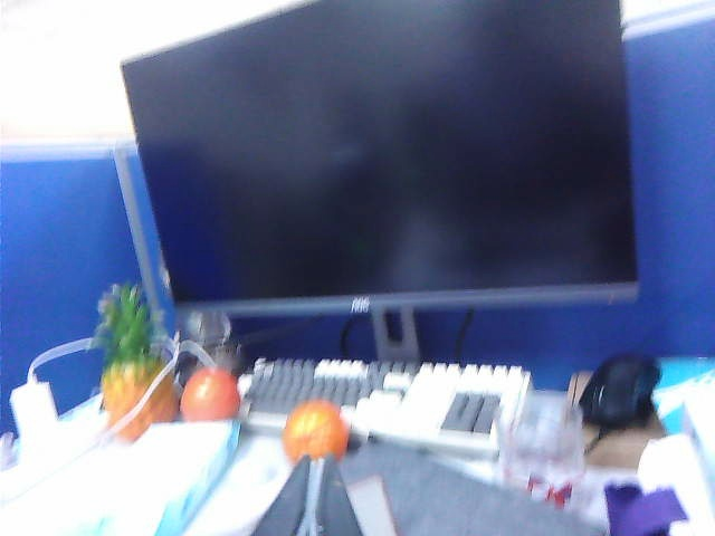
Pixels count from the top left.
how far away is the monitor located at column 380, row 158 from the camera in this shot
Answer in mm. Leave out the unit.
581
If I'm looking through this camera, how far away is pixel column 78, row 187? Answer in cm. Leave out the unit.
88.1
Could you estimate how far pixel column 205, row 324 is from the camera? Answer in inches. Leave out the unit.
31.8
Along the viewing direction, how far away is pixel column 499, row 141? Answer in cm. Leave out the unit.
52.6
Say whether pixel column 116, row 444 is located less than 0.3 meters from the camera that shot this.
No.
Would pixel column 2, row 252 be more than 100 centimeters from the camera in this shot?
No.
